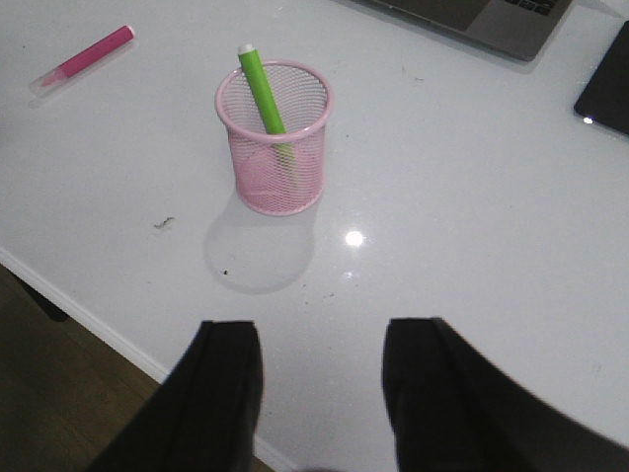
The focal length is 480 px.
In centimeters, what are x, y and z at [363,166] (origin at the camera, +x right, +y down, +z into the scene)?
(4.7, -6.6, 45.9)

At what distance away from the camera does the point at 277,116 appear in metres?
0.39

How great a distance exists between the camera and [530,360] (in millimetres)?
360

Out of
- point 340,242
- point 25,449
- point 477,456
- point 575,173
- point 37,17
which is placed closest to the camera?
point 477,456

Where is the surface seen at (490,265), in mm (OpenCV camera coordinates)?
(144, 24, 403)

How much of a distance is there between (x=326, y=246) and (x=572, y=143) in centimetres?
27.2

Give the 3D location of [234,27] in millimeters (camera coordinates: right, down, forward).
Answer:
(-95, -248, 575)

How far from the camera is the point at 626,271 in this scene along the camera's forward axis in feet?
1.32

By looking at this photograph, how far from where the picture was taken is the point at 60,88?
1.676 feet

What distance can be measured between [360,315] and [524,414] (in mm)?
300

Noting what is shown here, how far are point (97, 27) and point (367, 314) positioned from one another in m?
0.47

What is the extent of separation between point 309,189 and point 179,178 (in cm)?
12.6

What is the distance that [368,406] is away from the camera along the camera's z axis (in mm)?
339

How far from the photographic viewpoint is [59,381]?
1.12 meters

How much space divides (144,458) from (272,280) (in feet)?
1.04

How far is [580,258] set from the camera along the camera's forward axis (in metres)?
0.41

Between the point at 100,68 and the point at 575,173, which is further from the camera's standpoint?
the point at 100,68

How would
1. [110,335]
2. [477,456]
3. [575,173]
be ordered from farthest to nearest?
[575,173], [110,335], [477,456]

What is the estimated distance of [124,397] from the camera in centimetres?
110.6

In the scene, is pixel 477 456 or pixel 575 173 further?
pixel 575 173

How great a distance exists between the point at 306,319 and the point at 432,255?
12.0 cm

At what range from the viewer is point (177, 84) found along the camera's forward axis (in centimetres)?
51.8

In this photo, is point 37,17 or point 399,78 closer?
point 399,78
